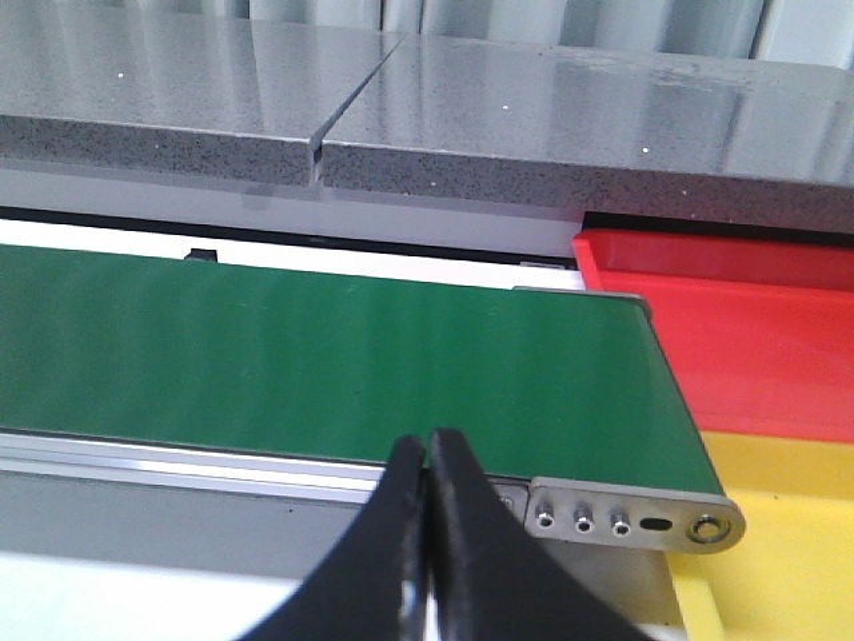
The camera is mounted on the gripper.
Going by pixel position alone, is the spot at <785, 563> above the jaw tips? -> no
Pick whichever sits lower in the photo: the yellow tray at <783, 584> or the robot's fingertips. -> the yellow tray at <783, 584>
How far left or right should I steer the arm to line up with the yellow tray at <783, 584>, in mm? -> 158 right
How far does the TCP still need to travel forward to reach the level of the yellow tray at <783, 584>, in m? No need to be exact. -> 0.14
